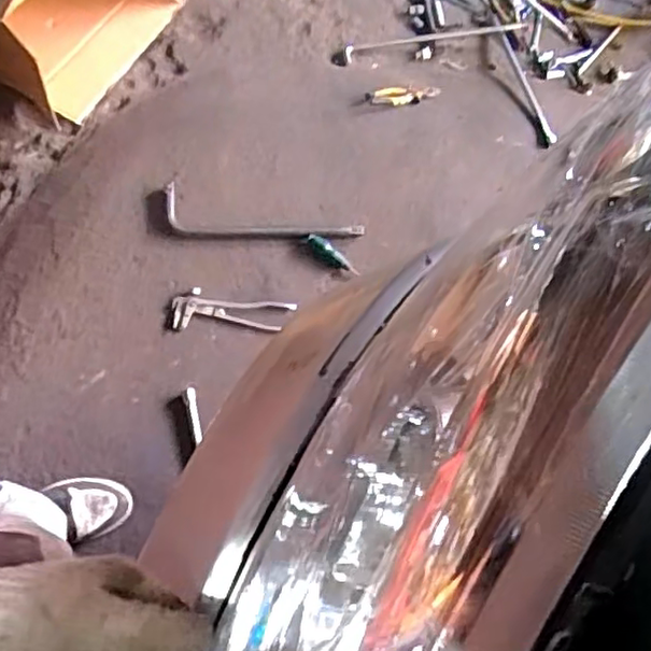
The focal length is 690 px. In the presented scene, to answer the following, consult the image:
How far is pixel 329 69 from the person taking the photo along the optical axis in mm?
1850

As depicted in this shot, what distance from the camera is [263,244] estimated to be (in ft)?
4.848

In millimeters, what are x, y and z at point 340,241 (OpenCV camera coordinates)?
(34, -189, 1534)

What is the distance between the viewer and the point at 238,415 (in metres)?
1.272

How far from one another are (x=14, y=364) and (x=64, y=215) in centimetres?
34.7

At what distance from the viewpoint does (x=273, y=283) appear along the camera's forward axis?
4.785 feet

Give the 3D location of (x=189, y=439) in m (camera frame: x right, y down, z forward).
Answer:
(-0.253, 0.212, 1.301)

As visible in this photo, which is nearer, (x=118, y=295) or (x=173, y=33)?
(x=118, y=295)

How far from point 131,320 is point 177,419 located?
0.746ft

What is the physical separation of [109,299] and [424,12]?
1.176 m

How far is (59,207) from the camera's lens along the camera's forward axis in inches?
58.83

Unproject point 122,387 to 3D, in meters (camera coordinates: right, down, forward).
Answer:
(-0.390, 0.119, 1.333)

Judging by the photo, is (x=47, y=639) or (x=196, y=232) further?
(x=196, y=232)

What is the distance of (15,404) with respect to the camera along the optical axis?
4.289ft

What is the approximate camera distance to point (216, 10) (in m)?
1.697

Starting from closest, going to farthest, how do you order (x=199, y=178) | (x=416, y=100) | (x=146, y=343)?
(x=146, y=343)
(x=199, y=178)
(x=416, y=100)

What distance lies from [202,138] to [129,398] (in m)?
0.607

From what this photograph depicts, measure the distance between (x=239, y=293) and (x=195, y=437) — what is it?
0.314 meters

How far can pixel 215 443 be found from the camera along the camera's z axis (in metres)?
1.288

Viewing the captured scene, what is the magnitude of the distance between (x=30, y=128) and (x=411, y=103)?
91.5cm

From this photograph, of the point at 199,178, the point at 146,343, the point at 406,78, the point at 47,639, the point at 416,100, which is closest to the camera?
the point at 47,639

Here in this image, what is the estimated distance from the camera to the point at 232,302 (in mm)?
1412

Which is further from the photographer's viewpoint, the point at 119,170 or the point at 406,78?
the point at 406,78
